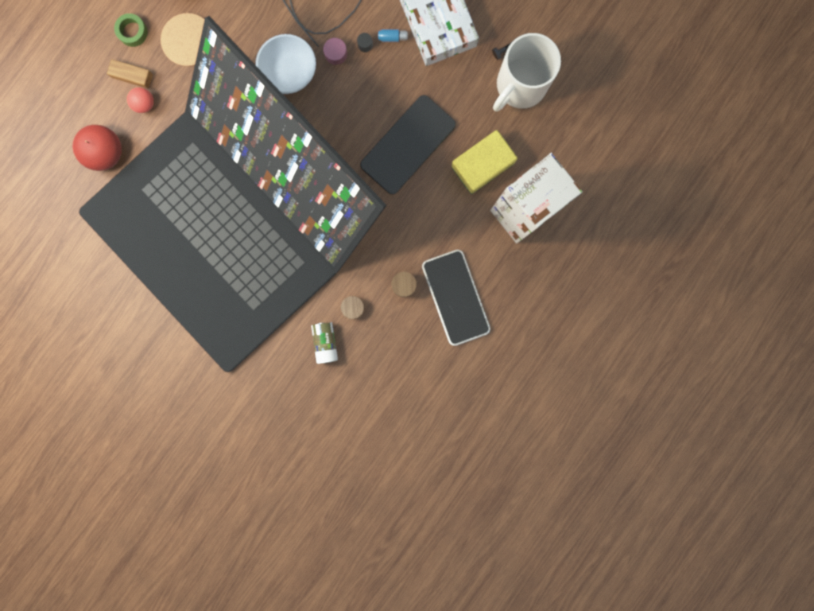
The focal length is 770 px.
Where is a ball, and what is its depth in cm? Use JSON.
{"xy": [140, 99], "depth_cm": 121.3}
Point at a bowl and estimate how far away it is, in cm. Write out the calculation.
Location: (287, 62)
Endpoints: (268, 40), (308, 83)
Span in the image = √((308 − 268)² + (83 − 40)²) = 59 px
Actual span ≈ 9.2 cm
Distance = focal length × actual span / span in the image = 770 × 9.2 / 59 = 120.1 cm
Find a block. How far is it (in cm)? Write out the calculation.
Location: (129, 74)
Endpoints: (109, 67), (150, 80)
Span in the image = √((150 − 109)² + (80 − 67)²) = 43 px
Actual span ≈ 6.8 cm
Distance = focal length × actual span / span in the image = 770 × 6.8 / 43 = 121.8 cm
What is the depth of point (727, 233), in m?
1.245
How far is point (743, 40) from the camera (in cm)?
125.4
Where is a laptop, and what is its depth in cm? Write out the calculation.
Location: (234, 207)
Endpoints: (160, 133), (312, 295)
Span in the image = √((312 − 160)² + (295 − 133)²) = 222 px
Actual span ≈ 35.6 cm
Distance = focal length × actual span / span in the image = 770 × 35.6 / 222 = 123.5 cm
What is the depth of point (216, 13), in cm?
125.6
